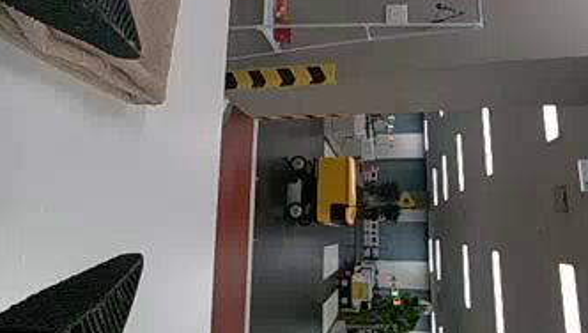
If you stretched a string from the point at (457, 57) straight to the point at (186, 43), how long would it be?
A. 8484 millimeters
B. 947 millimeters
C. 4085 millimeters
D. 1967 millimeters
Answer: D
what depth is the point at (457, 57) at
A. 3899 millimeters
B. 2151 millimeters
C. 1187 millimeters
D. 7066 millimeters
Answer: B
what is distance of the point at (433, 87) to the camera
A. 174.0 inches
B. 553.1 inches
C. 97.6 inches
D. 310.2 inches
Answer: C
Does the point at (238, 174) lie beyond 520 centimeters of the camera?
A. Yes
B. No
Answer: B
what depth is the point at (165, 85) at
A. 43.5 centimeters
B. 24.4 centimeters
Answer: A
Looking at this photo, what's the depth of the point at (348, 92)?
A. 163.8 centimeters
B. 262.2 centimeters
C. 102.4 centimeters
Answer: B
